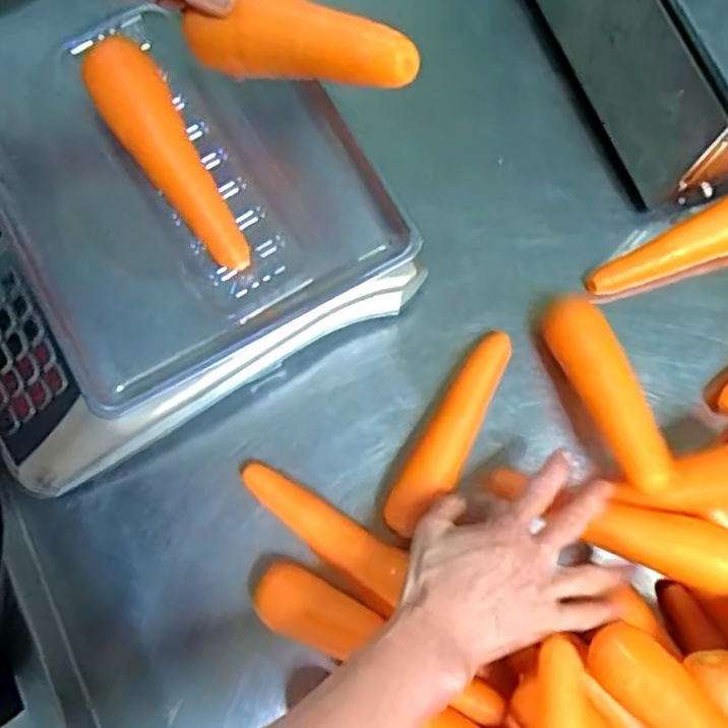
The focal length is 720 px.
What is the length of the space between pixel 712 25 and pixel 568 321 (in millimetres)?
212

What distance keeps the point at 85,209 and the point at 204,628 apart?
316mm

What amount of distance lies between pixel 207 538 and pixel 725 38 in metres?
0.497

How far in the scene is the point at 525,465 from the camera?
567mm

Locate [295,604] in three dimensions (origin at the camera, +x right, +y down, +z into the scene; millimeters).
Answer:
(-48, 169, 504)

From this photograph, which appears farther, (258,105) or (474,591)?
(258,105)

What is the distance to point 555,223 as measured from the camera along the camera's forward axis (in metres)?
0.607

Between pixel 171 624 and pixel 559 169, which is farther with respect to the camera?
pixel 559 169

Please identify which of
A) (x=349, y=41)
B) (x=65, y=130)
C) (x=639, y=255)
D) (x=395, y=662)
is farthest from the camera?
(x=639, y=255)

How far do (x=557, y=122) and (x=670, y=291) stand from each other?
176 mm

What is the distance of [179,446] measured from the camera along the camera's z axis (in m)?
0.571

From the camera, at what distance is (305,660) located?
0.528 metres

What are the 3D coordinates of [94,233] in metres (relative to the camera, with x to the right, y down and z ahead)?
(-0.184, -0.089, 0.490)

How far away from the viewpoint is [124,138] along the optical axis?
0.476m

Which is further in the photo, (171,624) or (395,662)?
(171,624)

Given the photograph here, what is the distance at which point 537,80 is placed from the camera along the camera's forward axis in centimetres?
63.6

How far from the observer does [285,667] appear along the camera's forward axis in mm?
527

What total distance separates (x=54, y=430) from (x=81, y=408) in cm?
3.2

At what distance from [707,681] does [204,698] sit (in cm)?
34.2

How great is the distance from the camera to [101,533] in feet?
1.811

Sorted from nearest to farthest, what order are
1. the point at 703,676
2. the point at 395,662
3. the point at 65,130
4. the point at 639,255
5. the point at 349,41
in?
the point at 349,41, the point at 395,662, the point at 703,676, the point at 65,130, the point at 639,255

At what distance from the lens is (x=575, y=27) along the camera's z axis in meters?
0.591

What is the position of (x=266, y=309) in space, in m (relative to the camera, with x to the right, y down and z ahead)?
(-0.063, -0.035, 0.464)
